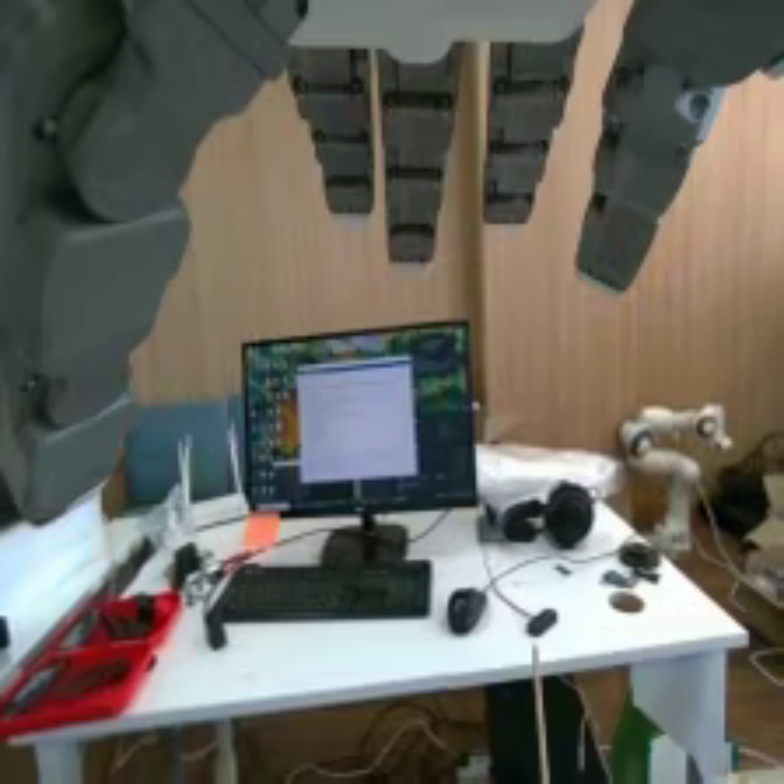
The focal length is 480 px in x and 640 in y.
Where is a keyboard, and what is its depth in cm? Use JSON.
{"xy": [379, 593], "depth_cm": 96.4}
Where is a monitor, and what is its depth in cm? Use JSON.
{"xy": [379, 421], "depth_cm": 112.0}
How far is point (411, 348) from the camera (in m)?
1.115
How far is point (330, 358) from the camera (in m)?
1.135
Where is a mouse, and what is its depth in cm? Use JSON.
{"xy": [467, 607], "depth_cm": 86.9}
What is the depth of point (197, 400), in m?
2.862
